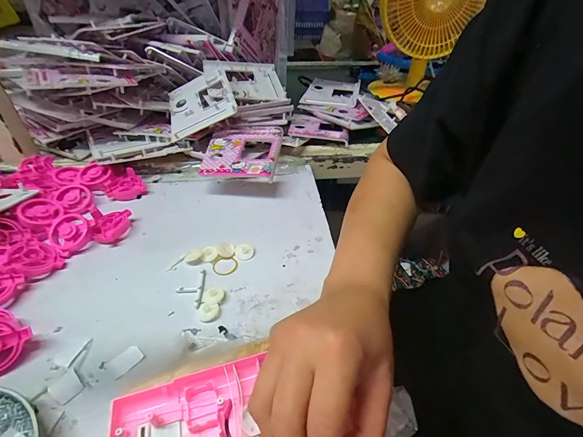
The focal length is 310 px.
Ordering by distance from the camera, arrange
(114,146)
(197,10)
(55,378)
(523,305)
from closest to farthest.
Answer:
(523,305), (55,378), (114,146), (197,10)

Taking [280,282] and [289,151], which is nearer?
[280,282]

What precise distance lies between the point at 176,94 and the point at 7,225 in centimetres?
33.5

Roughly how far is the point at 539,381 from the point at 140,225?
0.450 m

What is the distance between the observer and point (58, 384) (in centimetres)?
27.9

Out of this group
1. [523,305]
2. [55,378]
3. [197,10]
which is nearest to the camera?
[523,305]

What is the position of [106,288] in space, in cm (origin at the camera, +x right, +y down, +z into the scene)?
(-21.0, 8.0, 35.9)

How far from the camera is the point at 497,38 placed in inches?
8.43

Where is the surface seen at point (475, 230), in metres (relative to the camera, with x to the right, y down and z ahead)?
(0.141, 0.010, 0.242)

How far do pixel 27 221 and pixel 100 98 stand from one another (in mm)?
248

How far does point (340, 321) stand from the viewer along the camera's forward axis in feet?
0.654

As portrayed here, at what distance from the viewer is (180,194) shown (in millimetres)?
495

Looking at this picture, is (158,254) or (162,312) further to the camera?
(158,254)

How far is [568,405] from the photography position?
18.3 cm

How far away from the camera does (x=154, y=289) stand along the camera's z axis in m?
0.356

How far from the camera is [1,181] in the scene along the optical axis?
0.471 m

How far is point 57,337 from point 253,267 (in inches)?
8.16

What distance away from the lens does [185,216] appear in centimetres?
45.4

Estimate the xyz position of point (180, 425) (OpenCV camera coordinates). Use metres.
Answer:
(-0.081, 0.151, 0.231)

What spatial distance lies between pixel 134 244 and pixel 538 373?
427 millimetres

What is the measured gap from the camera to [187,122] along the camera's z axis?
52.7 cm

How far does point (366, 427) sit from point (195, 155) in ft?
1.512

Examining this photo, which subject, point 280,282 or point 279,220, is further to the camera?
point 279,220
